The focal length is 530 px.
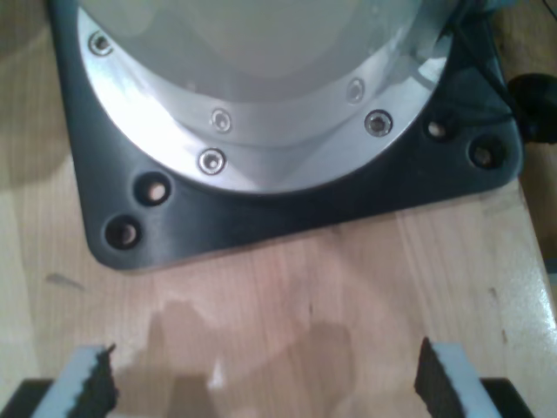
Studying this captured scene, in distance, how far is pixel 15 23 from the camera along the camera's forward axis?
0.638ft

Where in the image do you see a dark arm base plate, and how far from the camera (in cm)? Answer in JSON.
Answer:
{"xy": [287, 218], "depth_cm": 17.6}

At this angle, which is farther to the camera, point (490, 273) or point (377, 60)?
point (490, 273)

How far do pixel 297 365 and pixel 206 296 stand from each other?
3.7 cm

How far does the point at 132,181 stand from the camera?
0.589ft

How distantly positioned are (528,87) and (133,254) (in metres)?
0.143

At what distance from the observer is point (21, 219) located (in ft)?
0.604

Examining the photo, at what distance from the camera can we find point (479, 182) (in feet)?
0.577

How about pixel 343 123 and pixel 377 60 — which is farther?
pixel 343 123

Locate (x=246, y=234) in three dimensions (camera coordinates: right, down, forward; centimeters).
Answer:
(-1.1, 0.7, 17.6)

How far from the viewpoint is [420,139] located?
7.01 inches

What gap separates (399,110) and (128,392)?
0.126m

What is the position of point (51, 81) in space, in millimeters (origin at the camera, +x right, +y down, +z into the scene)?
(-81, -47, 190)

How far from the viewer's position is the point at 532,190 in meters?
0.183

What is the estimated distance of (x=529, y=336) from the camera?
0.173 m

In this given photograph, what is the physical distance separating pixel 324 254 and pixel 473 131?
6.5cm

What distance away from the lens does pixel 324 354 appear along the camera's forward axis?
0.572ft
